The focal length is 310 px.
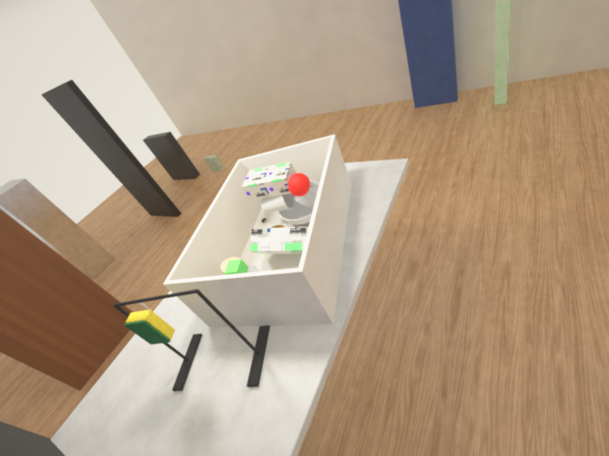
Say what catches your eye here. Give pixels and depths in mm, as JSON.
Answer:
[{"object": "box", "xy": [278, 240], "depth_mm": 975}, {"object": "block", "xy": [236, 267], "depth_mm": 840}, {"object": "sponge", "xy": [150, 327], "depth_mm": 705}]

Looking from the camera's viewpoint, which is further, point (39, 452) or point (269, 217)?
point (269, 217)

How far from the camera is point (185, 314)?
104.1 cm

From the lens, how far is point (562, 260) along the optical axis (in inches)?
61.91

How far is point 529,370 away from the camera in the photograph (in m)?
1.296

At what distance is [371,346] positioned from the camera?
1.615 m

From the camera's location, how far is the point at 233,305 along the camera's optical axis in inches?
32.88

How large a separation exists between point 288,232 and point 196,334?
0.413m

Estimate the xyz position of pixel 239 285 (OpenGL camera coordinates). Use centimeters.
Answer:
(-15.7, -13.9, -76.0)

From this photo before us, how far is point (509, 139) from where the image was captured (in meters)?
2.378

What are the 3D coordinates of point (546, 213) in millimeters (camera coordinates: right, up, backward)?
(1382, 81, -1798)

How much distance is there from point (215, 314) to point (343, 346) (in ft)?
3.228

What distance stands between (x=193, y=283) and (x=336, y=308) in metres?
0.375

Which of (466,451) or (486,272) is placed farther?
(486,272)

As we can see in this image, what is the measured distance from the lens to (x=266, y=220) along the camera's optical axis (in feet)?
4.084

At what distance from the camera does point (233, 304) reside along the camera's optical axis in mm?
832

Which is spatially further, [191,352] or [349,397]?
[349,397]

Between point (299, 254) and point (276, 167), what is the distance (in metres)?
0.315
